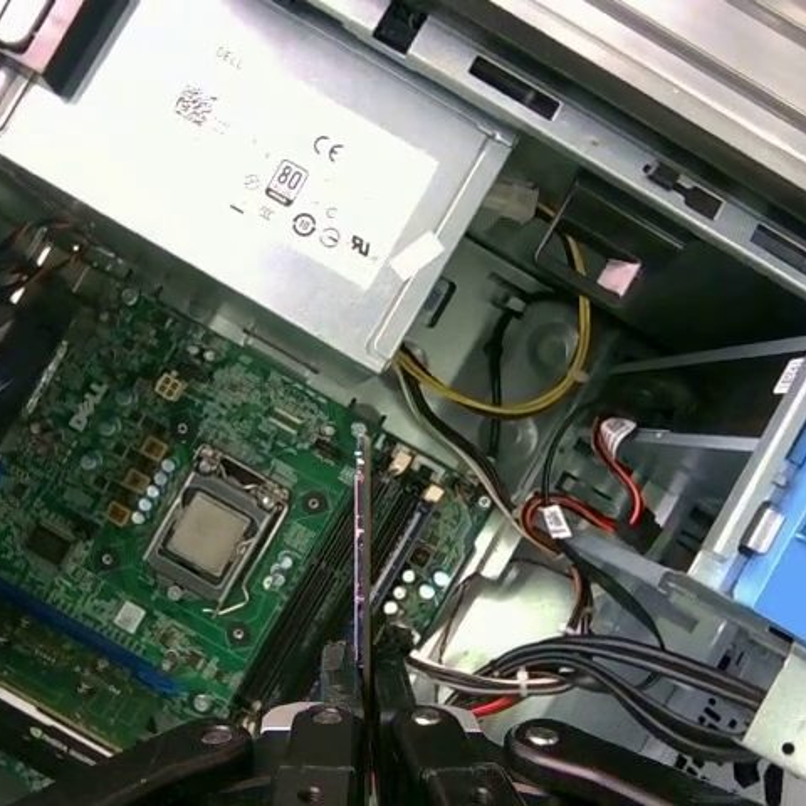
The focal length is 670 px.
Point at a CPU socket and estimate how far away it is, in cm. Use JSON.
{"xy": [225, 516], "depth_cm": 32.6}
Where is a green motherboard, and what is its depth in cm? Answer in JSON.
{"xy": [79, 586], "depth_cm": 33.0}
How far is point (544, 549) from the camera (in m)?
0.314
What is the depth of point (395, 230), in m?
0.191
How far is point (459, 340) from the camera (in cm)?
34.5
